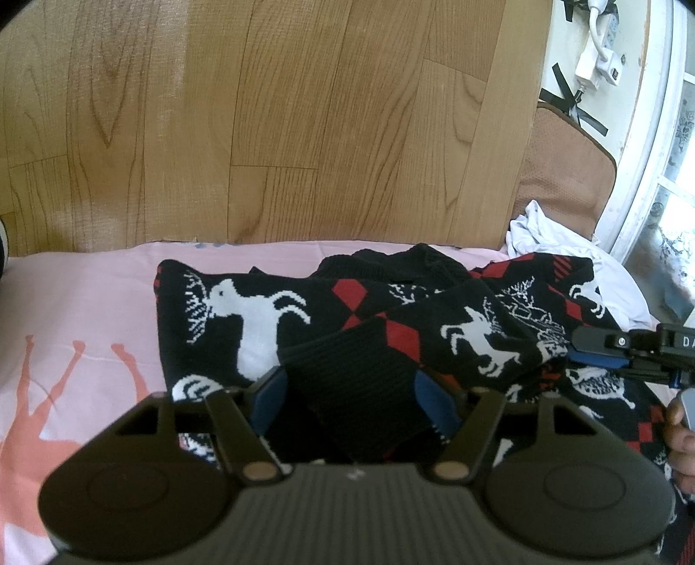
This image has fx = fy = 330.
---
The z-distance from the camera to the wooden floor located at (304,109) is 0.261 metres.
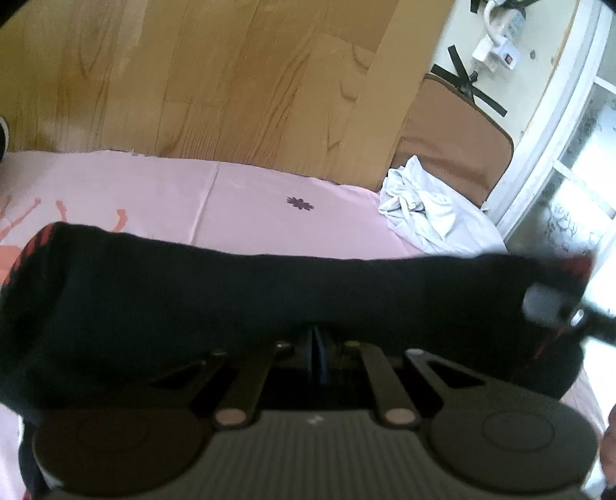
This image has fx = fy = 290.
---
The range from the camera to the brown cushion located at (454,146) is 0.451 metres.
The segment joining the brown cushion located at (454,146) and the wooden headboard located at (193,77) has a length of 0.445 metres.
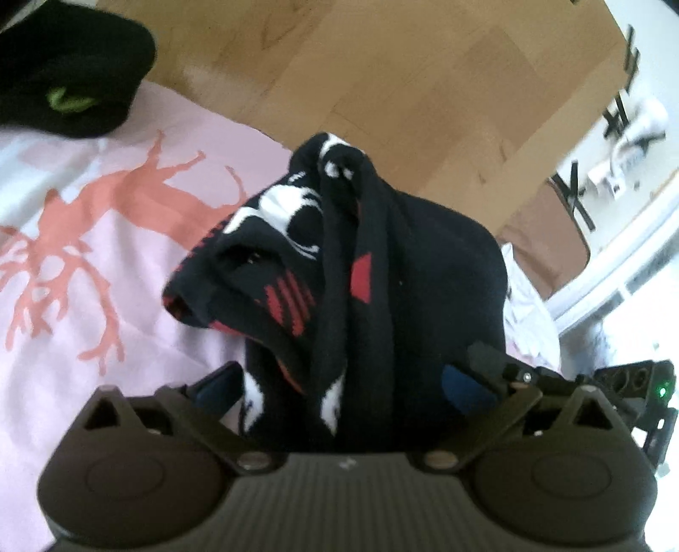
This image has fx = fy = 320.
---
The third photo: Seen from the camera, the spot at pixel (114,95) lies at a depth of 0.171 metres.
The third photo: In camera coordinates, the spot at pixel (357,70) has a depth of 0.358 metres.
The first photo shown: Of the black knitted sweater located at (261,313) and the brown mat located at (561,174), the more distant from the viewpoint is the brown mat.
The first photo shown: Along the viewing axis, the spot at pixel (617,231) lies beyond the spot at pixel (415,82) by 0.248 metres.
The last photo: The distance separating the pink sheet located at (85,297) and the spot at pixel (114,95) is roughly 0.186 metres.
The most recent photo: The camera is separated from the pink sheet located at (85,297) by 0.118 metres.
